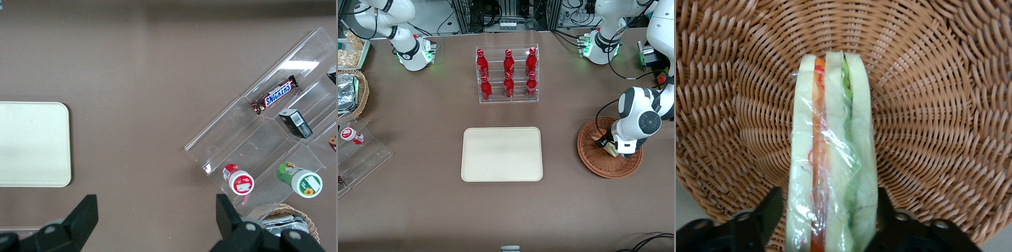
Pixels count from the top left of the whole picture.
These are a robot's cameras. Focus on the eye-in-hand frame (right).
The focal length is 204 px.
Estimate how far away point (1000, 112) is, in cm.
15.2
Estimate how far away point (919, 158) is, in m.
0.193
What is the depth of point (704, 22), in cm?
14.6
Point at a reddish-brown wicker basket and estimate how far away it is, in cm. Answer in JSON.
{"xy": [928, 105], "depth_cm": 17.4}
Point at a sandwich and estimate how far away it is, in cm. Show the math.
Position in the image: (831, 158)
Endpoints: (791, 150), (874, 154)
Size in pixels = √((874 − 791)² + (154 − 150)²) = 83 px
Actual size ≈ 4.9 cm
Depth = focal length × actual size / size in pixels = 204 × 4.9 / 83 = 12.0 cm
